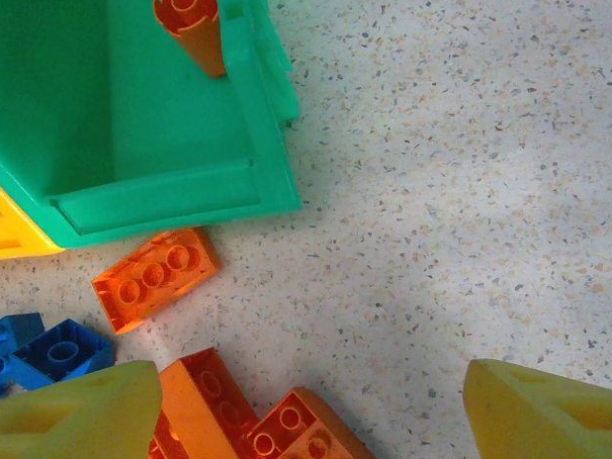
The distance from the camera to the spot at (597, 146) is 16.5 cm.
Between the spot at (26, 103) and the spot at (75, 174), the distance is 3.6 cm.
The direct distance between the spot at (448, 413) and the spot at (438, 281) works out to 5.7 cm.
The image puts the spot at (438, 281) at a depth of 17.3 cm.
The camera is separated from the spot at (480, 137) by 17.7 cm.
